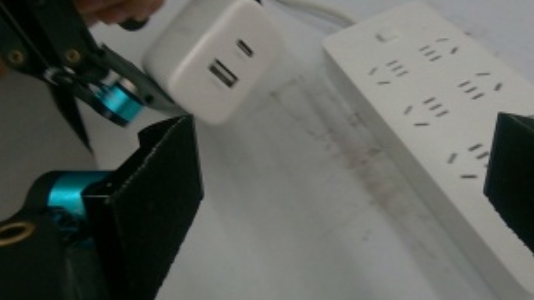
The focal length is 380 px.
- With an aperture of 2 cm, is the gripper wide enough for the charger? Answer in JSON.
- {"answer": false}
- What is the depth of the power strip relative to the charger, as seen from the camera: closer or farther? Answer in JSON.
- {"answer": "farther"}
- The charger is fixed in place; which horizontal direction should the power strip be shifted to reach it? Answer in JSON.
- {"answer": "left"}
